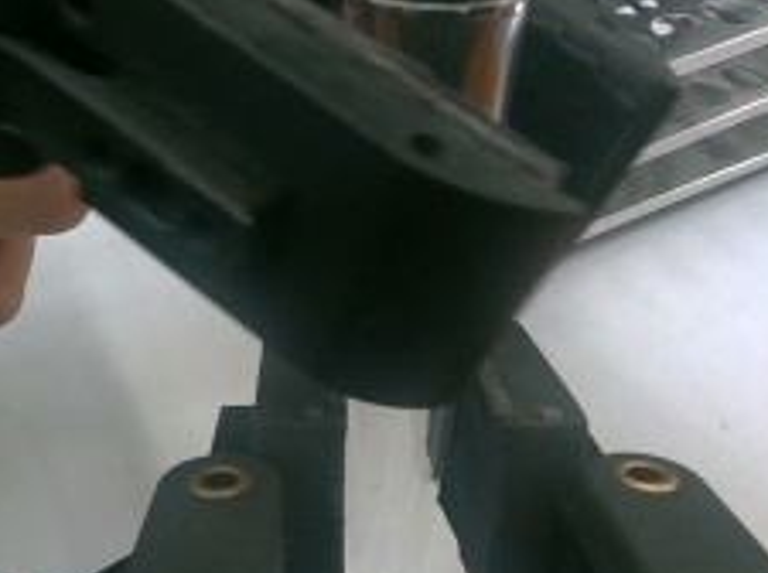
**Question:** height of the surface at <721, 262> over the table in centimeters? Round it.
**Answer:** approx. 0 cm

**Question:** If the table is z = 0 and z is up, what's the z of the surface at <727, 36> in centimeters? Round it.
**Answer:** approx. 7 cm

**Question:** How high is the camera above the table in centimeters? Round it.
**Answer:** approx. 19 cm

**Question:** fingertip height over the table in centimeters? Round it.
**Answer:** approx. 10 cm

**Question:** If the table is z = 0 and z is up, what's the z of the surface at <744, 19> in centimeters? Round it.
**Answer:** approx. 7 cm

